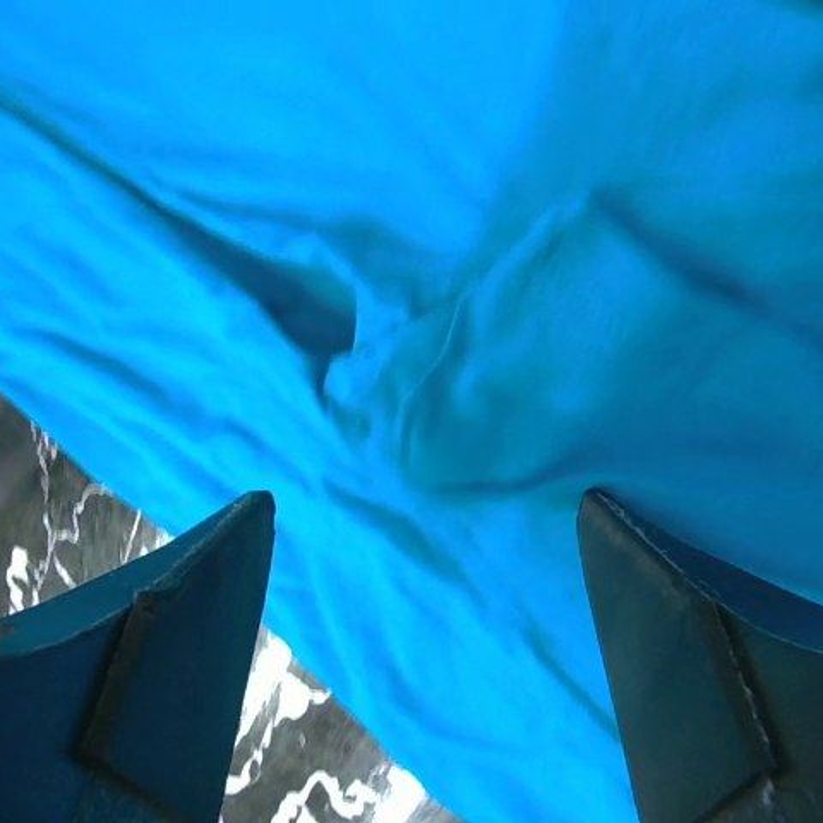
Does the TCP fall short of the cloth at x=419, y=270 after 2 centimeters along its heading?
=> yes
